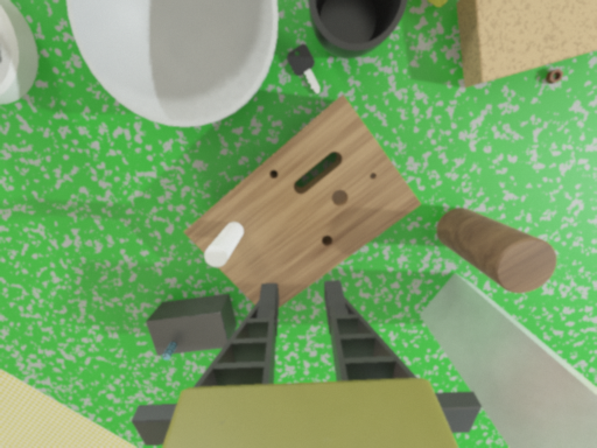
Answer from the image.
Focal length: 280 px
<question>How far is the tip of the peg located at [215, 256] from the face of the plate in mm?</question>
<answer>56 millimeters</answer>
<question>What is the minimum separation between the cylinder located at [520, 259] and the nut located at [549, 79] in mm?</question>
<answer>119 millimeters</answer>
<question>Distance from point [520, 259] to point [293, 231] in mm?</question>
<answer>162 millimeters</answer>
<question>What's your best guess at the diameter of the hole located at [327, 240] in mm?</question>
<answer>10 millimeters</answer>
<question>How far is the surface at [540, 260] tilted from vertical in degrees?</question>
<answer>90 deg</answer>
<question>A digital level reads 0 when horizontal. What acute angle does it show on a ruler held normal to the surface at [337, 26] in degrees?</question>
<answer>90 deg</answer>
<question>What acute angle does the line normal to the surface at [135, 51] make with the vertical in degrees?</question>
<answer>50 deg</answer>
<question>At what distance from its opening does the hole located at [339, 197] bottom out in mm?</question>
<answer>7 millimeters</answer>
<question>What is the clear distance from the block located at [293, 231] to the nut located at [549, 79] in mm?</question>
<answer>145 millimeters</answer>
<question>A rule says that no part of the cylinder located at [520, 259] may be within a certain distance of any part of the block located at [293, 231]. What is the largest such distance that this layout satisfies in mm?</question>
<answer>41 millimeters</answer>
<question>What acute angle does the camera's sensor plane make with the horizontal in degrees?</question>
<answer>17 deg</answer>
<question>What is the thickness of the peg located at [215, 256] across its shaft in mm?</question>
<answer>15 millimeters</answer>
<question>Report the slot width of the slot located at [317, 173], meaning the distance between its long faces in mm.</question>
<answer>12 millimeters</answer>
